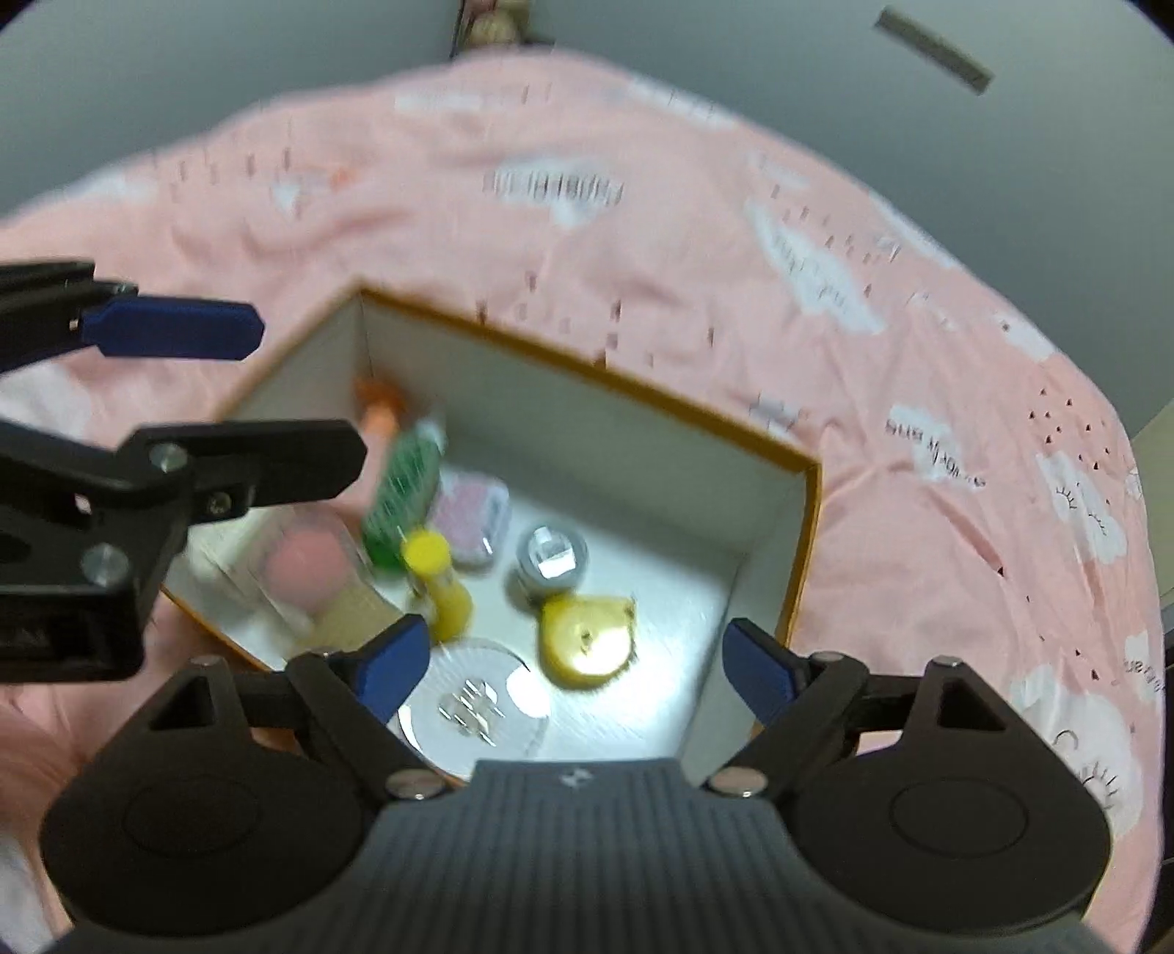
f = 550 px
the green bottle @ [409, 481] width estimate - 3 centimetres
